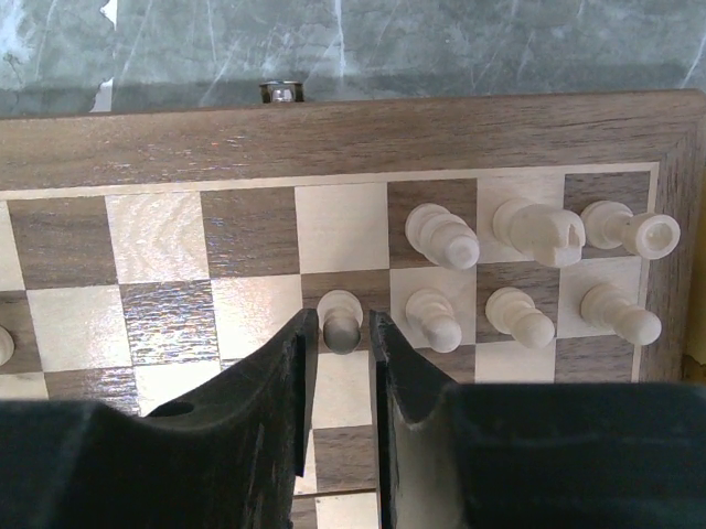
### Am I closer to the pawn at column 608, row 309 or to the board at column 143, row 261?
The board is closer.

